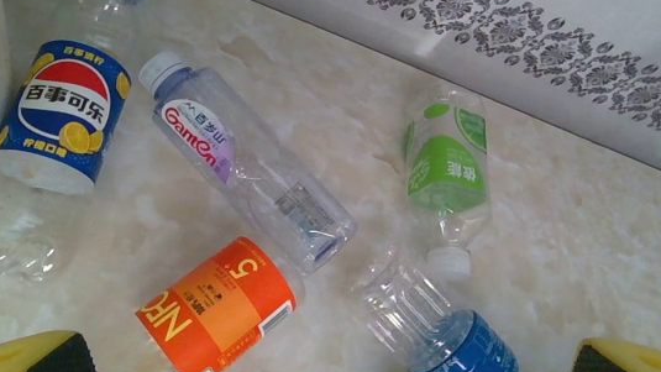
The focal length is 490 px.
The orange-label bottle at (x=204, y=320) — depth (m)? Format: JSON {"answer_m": 0.262}
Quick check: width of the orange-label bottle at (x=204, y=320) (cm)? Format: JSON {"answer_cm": 7.4}
